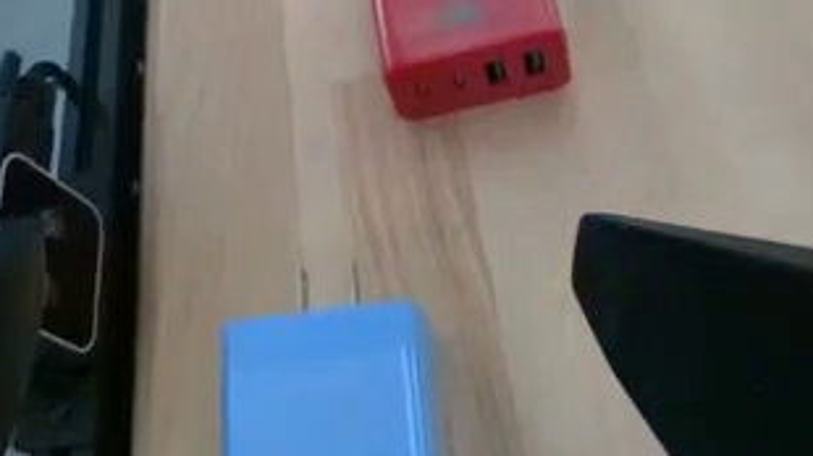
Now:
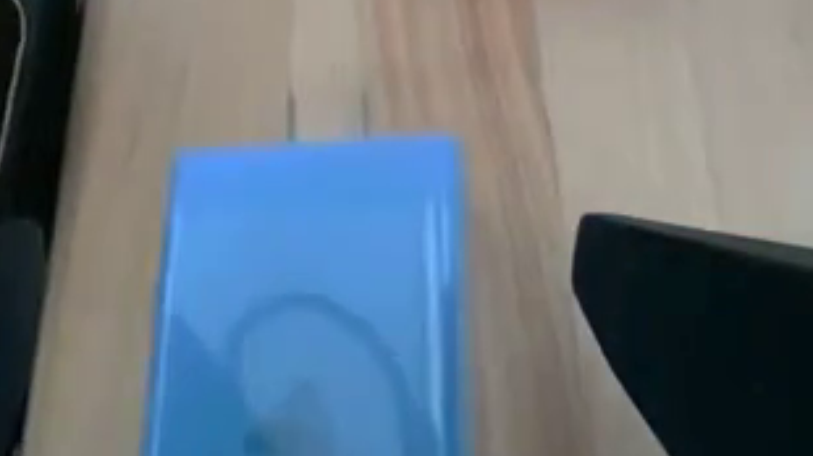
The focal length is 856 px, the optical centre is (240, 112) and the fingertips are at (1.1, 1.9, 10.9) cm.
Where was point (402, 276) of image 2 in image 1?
[392, 405]
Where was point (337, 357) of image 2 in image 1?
out of view
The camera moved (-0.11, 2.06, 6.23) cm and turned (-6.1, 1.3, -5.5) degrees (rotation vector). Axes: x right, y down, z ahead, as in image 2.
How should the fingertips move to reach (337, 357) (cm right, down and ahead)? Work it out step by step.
Match in image 1: out of view, so can't triangulate
Depth ≈ 11.6 cm
Right of the camera = (x - centre x) * depth / focal length = (337 - 240) * 11.6 / 856 = 1.3 cm
Down from the camera = (y - centre y) * depth / focal length = (357 - 112) * 11.6 / 856 = 3.3 cm
From the fingertips = (right, down, depth) - fingertips = (1.3, 3.3, 11.6) - (1.1, 1.9, 10.9) = (0.2, 1.4, 0.7) cm
Between the fingers? maybe
